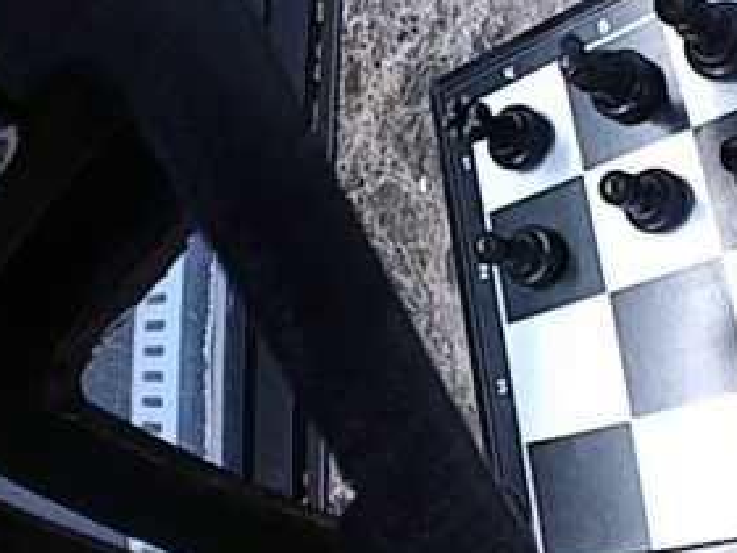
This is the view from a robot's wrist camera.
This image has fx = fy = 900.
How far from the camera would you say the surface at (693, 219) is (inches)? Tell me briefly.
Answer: The camera is 8 in from the surface at (693, 219).
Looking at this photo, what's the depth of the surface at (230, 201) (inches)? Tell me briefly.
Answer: Somewhere near 2 in.
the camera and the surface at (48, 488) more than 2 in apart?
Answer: Yep
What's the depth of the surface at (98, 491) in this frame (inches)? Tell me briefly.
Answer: The surface at (98, 491) sits about 4 in away.
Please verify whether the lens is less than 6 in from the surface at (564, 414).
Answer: Nope
